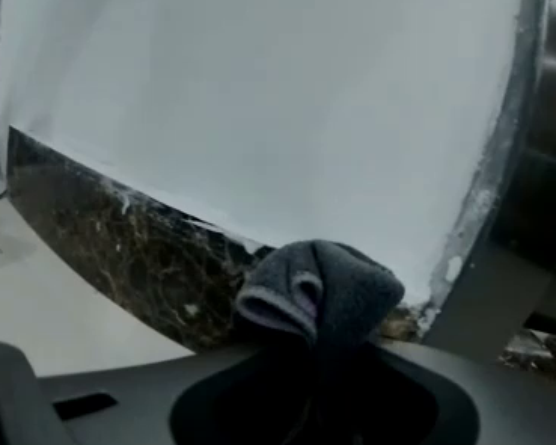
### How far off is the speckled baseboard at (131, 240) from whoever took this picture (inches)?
Roughly 7.1 inches.

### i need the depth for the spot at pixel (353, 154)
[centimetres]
Roughly 13.0 centimetres.

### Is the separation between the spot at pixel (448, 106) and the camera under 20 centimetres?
Yes.

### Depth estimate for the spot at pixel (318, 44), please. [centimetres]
Roughly 12.6 centimetres.

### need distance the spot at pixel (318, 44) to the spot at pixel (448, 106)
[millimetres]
Roughly 96 millimetres.

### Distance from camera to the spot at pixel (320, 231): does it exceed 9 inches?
No.

